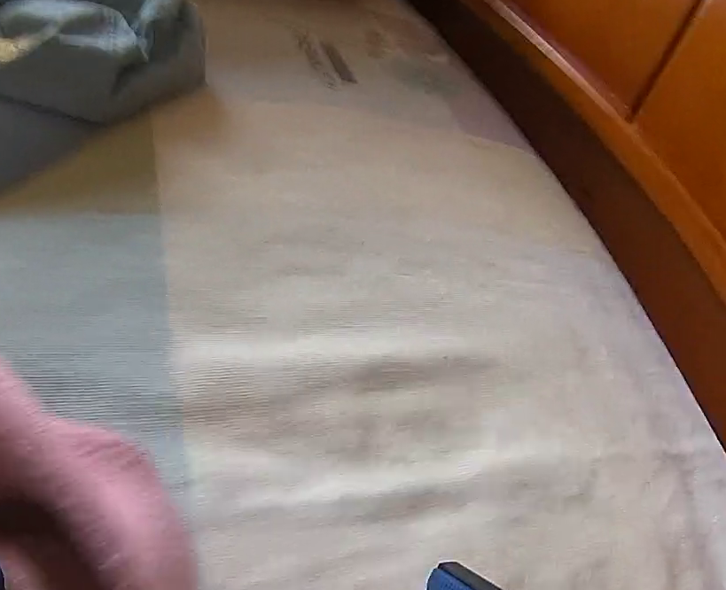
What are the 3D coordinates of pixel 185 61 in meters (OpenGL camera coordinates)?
(-0.106, 0.153, -0.397)

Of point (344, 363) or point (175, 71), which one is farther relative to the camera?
point (175, 71)

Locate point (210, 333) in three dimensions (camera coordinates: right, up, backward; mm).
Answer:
(-65, -16, -278)

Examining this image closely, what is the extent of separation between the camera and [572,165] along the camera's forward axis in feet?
1.687

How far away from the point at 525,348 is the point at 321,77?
0.882ft

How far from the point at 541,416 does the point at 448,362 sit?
5.3 cm

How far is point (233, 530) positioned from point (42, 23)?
0.306 m

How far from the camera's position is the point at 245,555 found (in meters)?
0.211

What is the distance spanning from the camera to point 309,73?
19.25 inches

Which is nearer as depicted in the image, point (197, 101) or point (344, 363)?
point (344, 363)

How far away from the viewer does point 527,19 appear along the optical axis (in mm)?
589

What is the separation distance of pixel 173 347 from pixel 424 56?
43.9cm

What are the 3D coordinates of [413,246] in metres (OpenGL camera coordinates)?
(0.029, 0.027, -0.371)

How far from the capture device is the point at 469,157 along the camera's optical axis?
47.5 centimetres

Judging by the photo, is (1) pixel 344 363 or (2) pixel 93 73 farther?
(2) pixel 93 73

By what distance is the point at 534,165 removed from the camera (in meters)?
0.511

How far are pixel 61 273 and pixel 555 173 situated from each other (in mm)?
400

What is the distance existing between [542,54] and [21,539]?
53.5 centimetres

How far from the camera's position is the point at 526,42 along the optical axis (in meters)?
0.558

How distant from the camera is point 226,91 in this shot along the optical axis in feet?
1.412

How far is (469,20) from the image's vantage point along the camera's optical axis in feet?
2.093

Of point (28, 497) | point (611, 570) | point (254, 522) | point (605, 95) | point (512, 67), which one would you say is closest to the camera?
point (28, 497)

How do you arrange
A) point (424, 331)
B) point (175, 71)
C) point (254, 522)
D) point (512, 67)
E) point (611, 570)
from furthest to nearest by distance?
1. point (512, 67)
2. point (175, 71)
3. point (424, 331)
4. point (611, 570)
5. point (254, 522)
